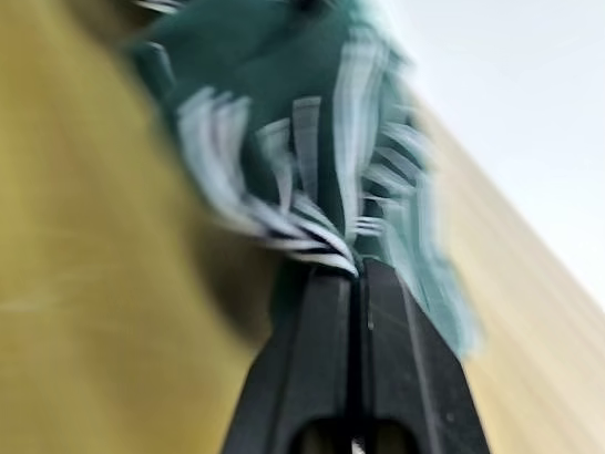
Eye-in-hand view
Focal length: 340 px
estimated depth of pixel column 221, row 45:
139 mm
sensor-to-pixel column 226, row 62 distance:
137 mm
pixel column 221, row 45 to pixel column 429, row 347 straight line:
135 mm
